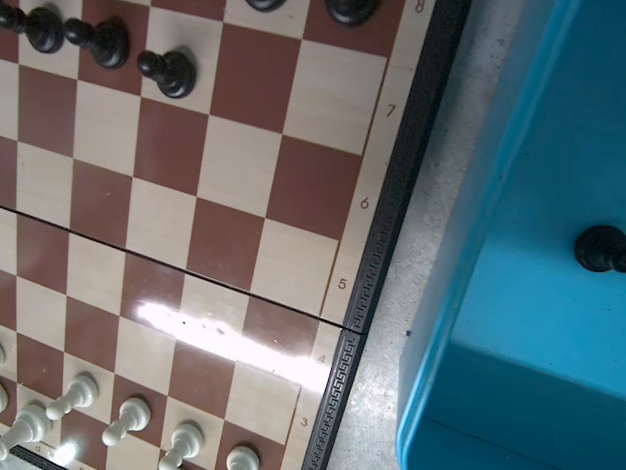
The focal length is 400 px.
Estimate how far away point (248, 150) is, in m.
0.158
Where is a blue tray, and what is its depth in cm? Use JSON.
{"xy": [623, 410], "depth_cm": 15.8}
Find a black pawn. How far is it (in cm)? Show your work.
Location: (170, 70)
Edges: (149, 50), (191, 90)
Apparent size = √((191 - 149)² + (90 - 50)²) = 58 px
Actual size ≈ 2.1 cm
Depth = focal length · actual size / apparent size = 400 · 2.1 / 58 = 14.5 cm
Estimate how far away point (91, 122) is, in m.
0.174
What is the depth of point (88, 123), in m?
0.174
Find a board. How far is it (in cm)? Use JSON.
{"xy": [122, 229], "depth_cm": 18.3}
